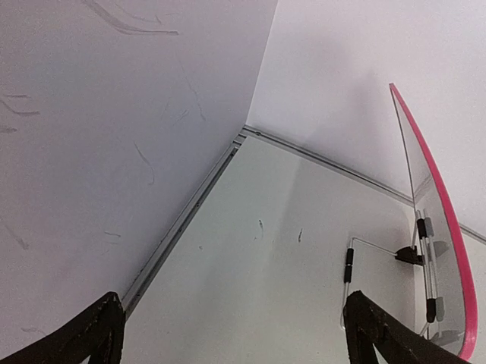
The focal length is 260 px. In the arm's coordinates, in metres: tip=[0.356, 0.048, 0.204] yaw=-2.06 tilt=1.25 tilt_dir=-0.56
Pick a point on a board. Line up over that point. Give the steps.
Board: pixel (450, 227)
Where the gripper would land: (197, 357)
Error right in the image: about 0.122 m
Error up in the image: about 0.031 m
Image right, in the arm's axes = (cos(yaw), sin(yaw)) = (cos(-2.06), sin(-2.06)) = (-0.470, -0.883)
Image up, in the arm's axes = (-sin(yaw), cos(yaw)) = (0.883, -0.470)
Move = error right * image right + error up * image up = 0.122 * (-0.470, -0.883) + 0.031 * (0.883, -0.470) = (-0.030, -0.122) m
New position = tip + move = (0.356, 0.048) + (-0.030, -0.122) = (0.326, -0.074) m
Distance to move = sqrt((-0.030)^2 + (-0.122)^2) = 0.126 m
Lined up already (within 0.02 m)? 0.126 >= 0.02, so no
